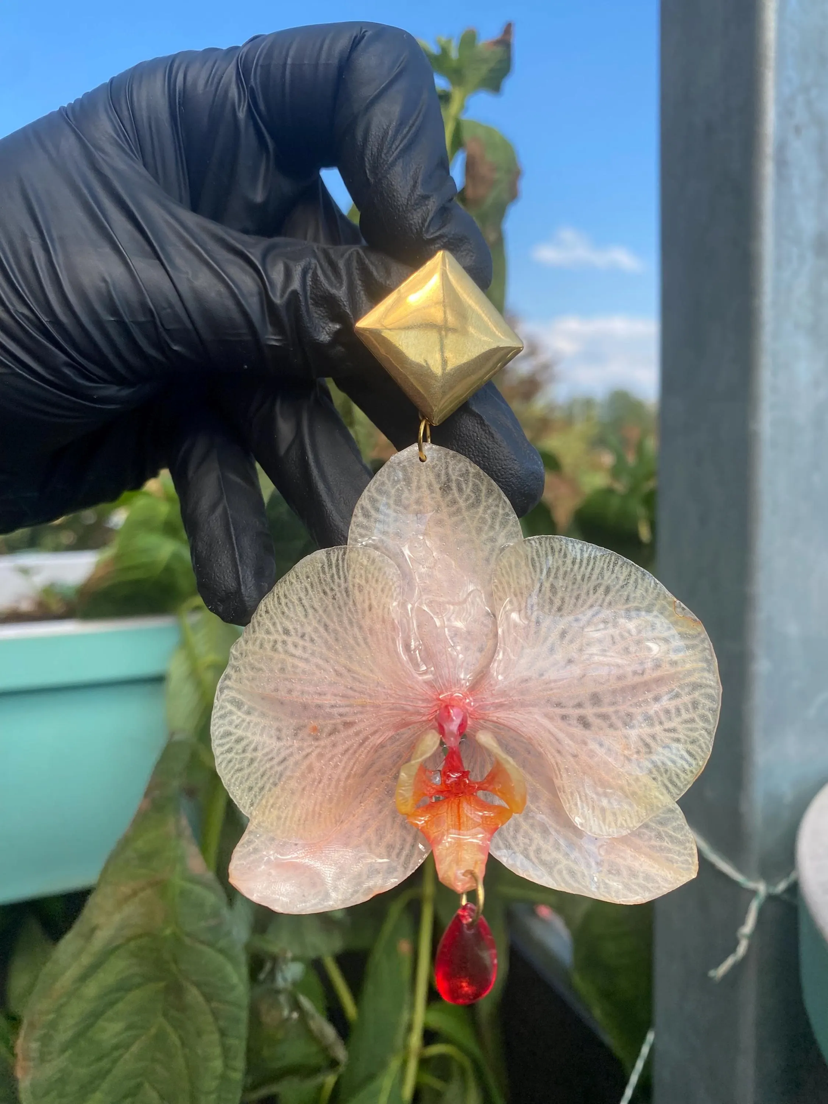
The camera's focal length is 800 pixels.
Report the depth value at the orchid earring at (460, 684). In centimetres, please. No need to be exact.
It's roughly 14 cm from the lens.
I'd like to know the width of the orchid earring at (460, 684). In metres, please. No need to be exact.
The orchid earring at (460, 684): about 0.09 m.
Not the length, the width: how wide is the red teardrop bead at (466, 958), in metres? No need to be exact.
Approximately 0.01 m.
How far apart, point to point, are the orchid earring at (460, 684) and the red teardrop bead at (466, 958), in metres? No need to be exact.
Straight line: 0.05 m.
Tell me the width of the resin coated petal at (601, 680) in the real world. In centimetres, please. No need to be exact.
About 4 cm, judging by the image.
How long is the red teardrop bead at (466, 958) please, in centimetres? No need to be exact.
It comes to about 2 cm.
